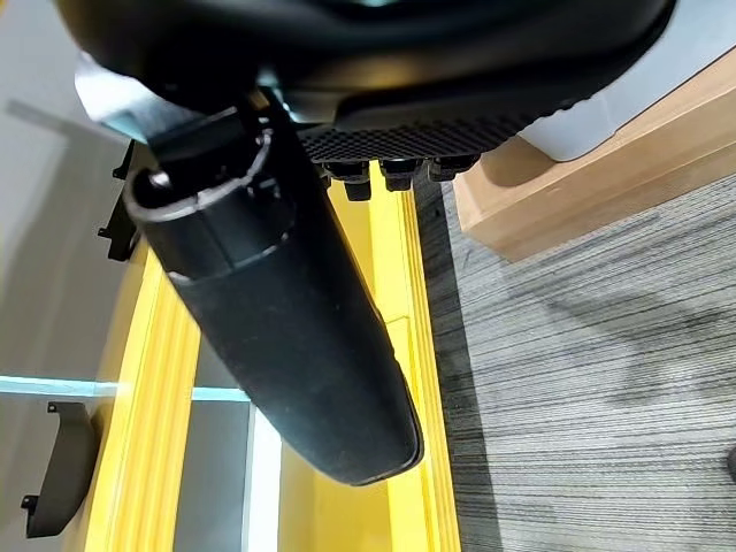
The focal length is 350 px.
Q: Give an estimate of the distance between the spot at pixel (689, 363) and the spot at pixel (70, 468). [m]
A: Roughly 0.794 meters.
Q: depth from camera for the spot at pixel (649, 458)
[m]
A: Roughly 0.477 meters.
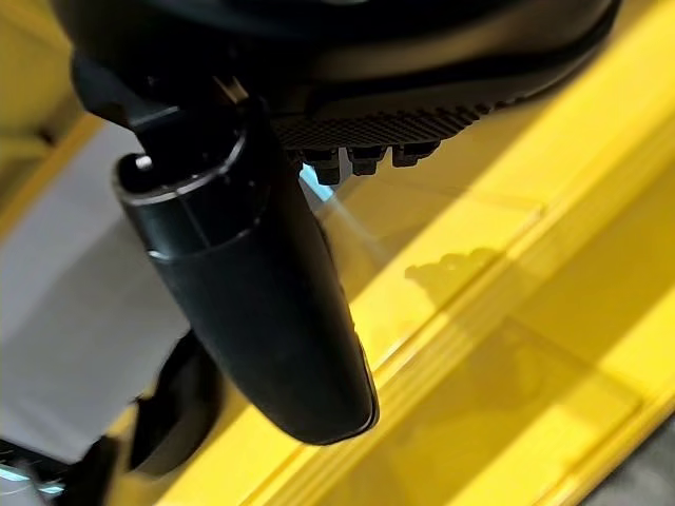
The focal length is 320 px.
Q: Give an estimate of the distance between the spot at pixel (492, 82) and the spot at pixel (156, 195). [m]
A: Roughly 0.068 meters.
Q: depth from camera for the spot at pixel (156, 195)
[m]
A: Roughly 0.062 meters.
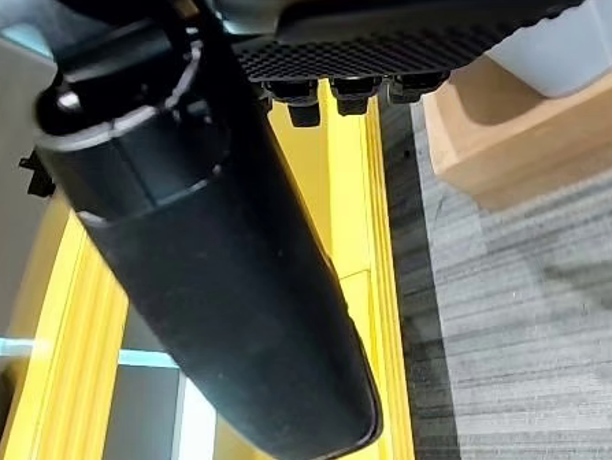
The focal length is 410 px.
Q: Give an estimate of the distance between the spot at pixel (78, 269) and the spot at pixel (121, 270). [m]
A: Roughly 0.369 meters.
Q: depth from camera for the spot at pixel (71, 445)
[m]
A: Roughly 0.342 meters.
